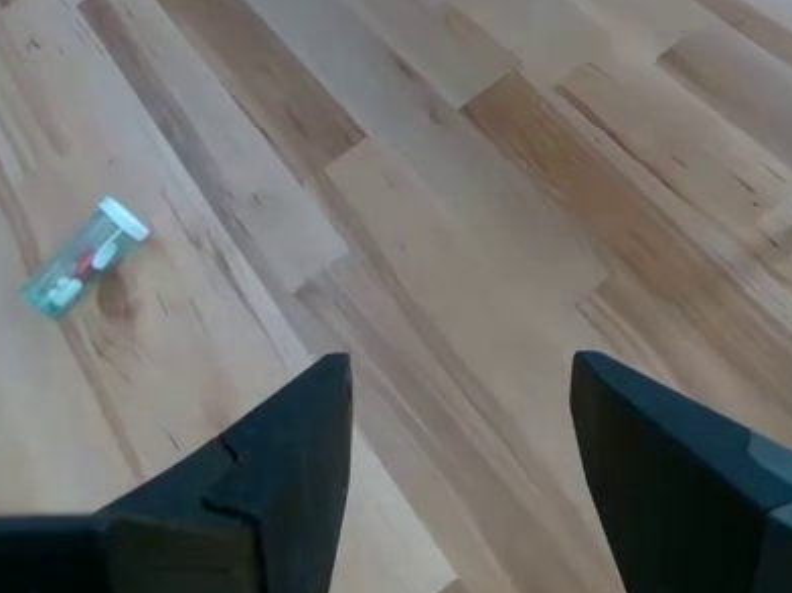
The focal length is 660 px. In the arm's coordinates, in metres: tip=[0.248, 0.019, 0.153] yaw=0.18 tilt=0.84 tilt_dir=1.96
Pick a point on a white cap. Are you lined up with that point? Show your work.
White cap: at (128, 223)
Going straight down, the gripper lands at: (534, 498)
Offset right in the image: about -0.189 m
Offset up in the image: about 0.133 m
Image right, in the arm's axes = (cos(yaw), sin(yaw)) = (cos(0.18), sin(0.18)) = (0.984, 0.179)
Image up, in the arm's axes = (-sin(yaw), cos(yaw)) = (-0.179, 0.984)
Move = offset right * image right + offset up * image up = -0.189 * (0.984, 0.179) + 0.133 * (-0.179, 0.984) = (-0.210, 0.097) m
Goal = tip + move = (0.248, 0.019) + (-0.210, 0.097) = (0.038, 0.116) m
Distance to move = sqrt((-0.210)^2 + 0.097^2) = 0.231 m
Lined up (within 0.02 m)? 0.231 >= 0.02, so no
